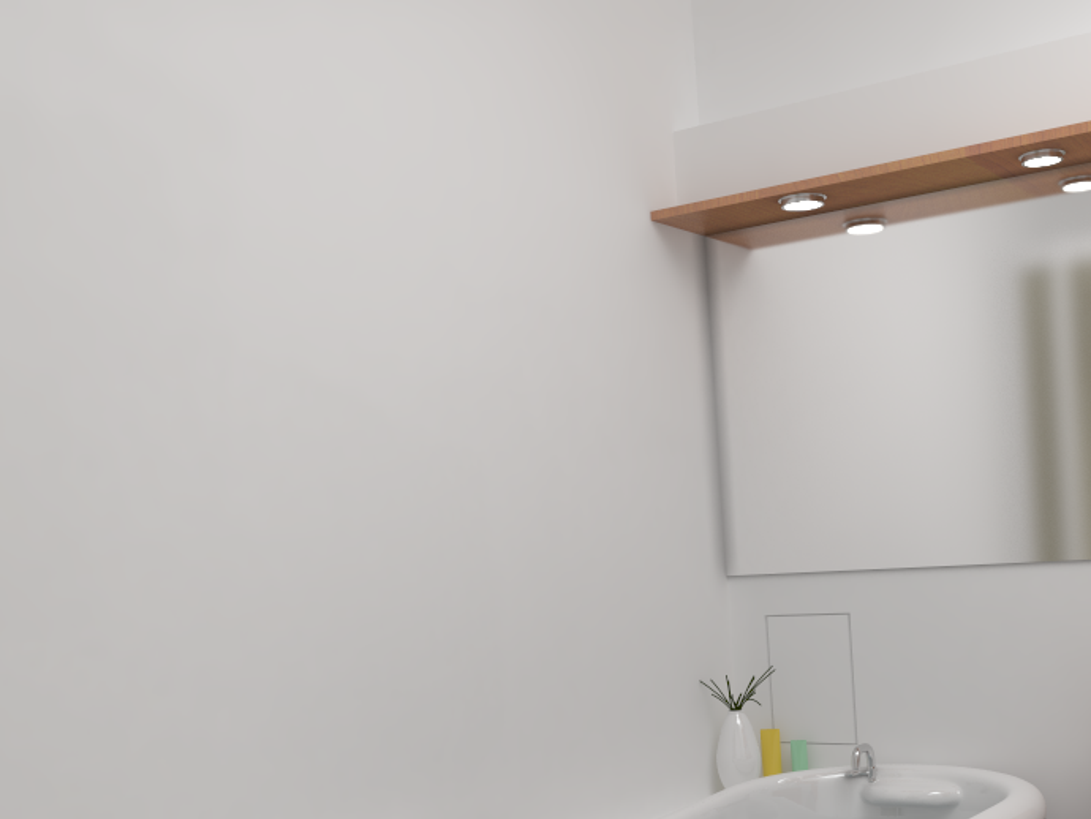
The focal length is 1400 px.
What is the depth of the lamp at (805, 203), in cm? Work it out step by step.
Edges: (778, 201), (825, 200)
Actual size ≈ 11.0 cm
Size in the image = √((825 - 778)² + (201 - 200)²) = 47 px
Depth = focal length · actual size / size in the image = 1400 · 11.0 / 47 = 327.7 cm
